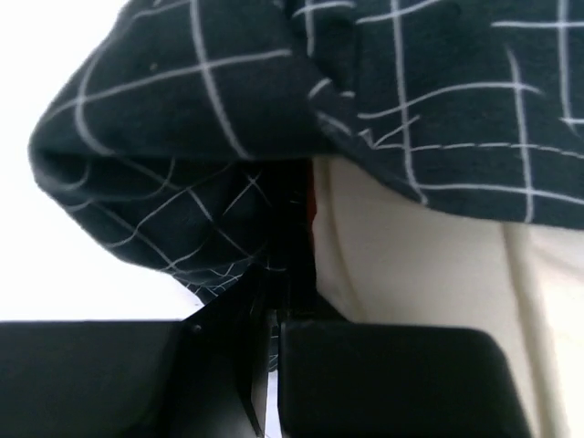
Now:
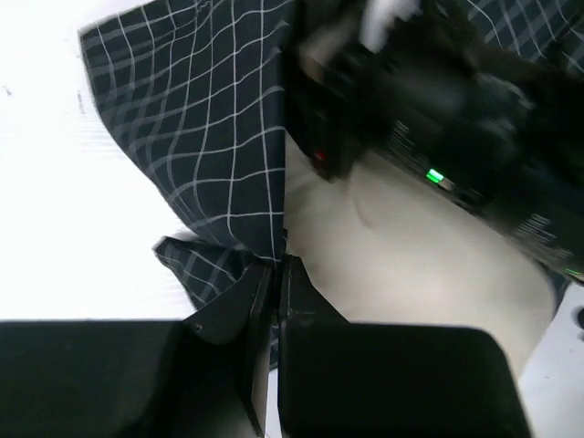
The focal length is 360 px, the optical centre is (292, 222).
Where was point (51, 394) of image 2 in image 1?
on the gripper
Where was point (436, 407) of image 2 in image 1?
on the gripper
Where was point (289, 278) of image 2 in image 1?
on the gripper
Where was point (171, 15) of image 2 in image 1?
out of view
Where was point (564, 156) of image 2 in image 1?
out of view
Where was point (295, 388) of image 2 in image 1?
on the gripper
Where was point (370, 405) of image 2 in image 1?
on the gripper
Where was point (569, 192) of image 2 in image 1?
moved
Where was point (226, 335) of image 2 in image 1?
on the gripper
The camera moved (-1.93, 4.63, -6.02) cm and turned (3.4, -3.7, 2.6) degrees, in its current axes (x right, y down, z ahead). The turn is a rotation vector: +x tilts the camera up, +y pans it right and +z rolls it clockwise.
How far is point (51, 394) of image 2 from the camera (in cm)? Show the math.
In image 1: it moves with the camera, so can't triangulate
Estimated depth ≈ 3.0 cm
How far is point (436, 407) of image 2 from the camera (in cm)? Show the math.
In image 1: it moves with the camera, so can't triangulate
Estimated depth ≈ 2.9 cm
